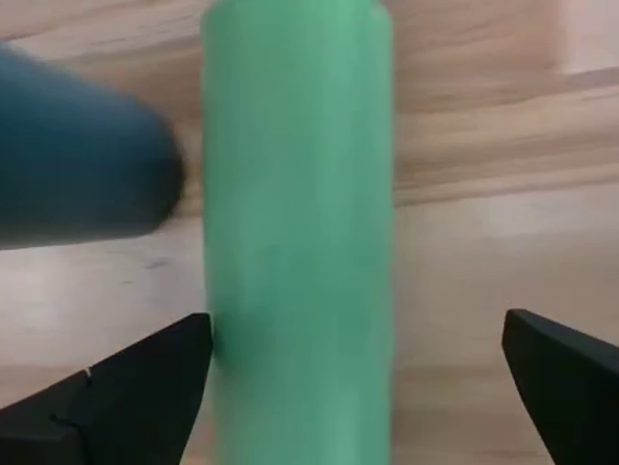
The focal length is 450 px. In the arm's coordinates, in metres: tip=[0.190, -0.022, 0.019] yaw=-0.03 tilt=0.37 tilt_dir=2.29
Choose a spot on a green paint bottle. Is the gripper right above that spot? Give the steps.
Green paint bottle: pixel (294, 238)
Spot straight below the gripper: (369, 324)
Offset right in the image ≈ -0.017 m
Offset up in the image ≈ 0.022 m
Image right, in the arm's axes = (cos(yaw), sin(yaw)) = (cos(-0.03), sin(-0.03)) = (1.000, -0.030)
Image up, in the arm's axes = (-sin(yaw), cos(yaw)) = (0.030, 1.000)
Move = offset right · image right + offset up · image up = -0.017 · (1.000, -0.030) + 0.022 · (0.030, 1.000) = (-0.016, 0.023) m
Target = tip + move = (0.190, -0.022) + (-0.016, 0.023) = (0.174, 0.001) m
Length of the move = √((-0.016)² + 0.023²) = 0.028 m
Lined up (within 0.02 m)? 0.028 ≥ 0.02, so no
